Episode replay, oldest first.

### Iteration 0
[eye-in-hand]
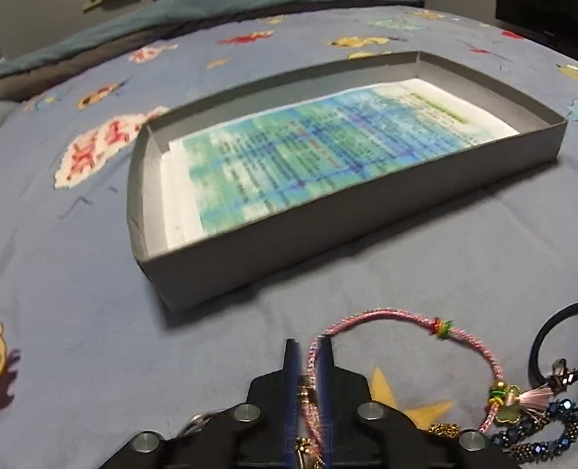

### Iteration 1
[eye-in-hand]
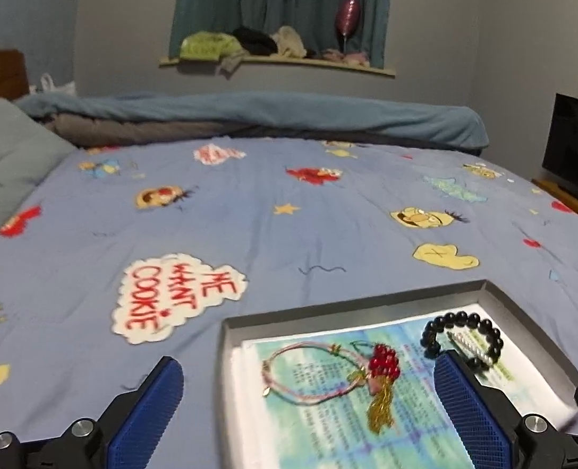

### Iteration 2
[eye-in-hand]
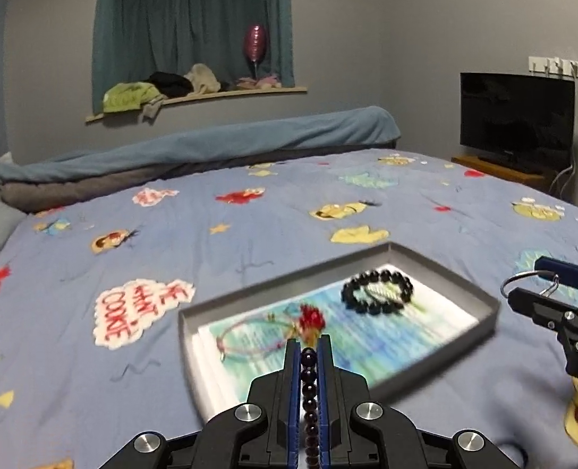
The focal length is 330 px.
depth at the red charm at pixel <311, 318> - 345 millimetres.
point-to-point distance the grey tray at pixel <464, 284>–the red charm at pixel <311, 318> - 177 millimetres.
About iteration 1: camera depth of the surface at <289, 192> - 635 millimetres.
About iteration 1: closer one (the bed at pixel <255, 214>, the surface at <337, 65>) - The bed at pixel <255, 214>.
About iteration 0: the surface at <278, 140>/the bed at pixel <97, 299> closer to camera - The bed at pixel <97, 299>.
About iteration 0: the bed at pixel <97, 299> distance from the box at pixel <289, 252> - 115 millimetres.
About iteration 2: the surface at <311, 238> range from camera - 555 millimetres.
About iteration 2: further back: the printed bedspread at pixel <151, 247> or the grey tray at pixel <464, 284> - The printed bedspread.
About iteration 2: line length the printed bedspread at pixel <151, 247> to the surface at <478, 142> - 1716 millimetres.
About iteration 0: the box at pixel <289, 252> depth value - 146 millimetres.
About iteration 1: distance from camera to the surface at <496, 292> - 308 millimetres.
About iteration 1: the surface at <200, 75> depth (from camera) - 1967 millimetres.
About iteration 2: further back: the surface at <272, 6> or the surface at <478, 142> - The surface at <272, 6>.
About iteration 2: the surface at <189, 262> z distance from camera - 513 millimetres.
